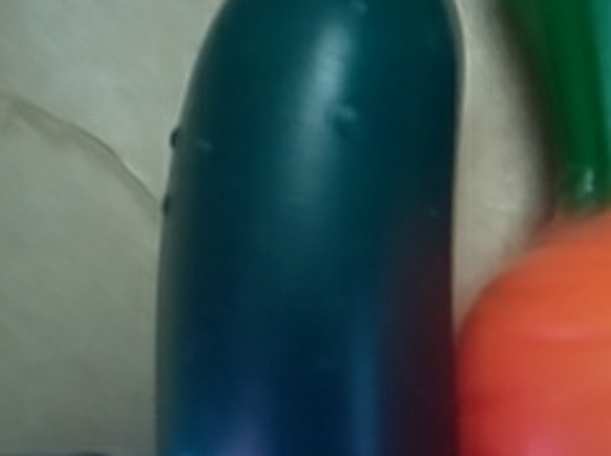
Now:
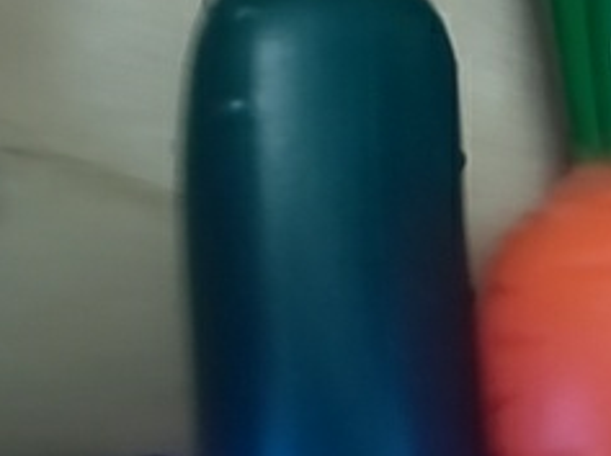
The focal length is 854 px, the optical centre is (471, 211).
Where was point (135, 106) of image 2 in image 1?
[102, 55]
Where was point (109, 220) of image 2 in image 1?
[61, 171]
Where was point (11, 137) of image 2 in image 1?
out of view
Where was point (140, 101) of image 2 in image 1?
[108, 51]
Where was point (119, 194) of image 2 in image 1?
[75, 145]
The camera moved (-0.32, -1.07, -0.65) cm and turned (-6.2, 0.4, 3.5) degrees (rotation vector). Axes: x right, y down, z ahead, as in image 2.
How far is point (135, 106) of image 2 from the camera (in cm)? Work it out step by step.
Match in image 1: (102, 55)
Lens distortion: too large to triangulate
Estimated depth ≈ 8.5 cm
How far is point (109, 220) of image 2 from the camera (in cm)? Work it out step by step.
Match in image 1: (61, 171)
Lens distortion: too large to triangulate
Estimated depth ≈ 8.4 cm
